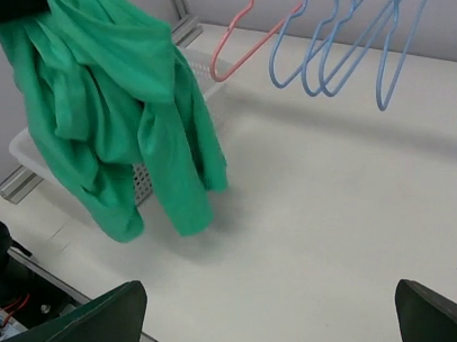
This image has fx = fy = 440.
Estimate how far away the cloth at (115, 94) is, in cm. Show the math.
True span: about 17.8 cm
Endpoints: (29, 128), (190, 66)
Apparent span = sqrt((190 - 29)^2 + (128 - 66)^2) = 173 px
Depth = focal length * true span / apparent span = 440 * 17.8 / 173 = 45.3 cm
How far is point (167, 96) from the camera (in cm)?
42.5
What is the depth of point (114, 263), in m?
0.680
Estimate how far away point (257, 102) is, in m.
0.857
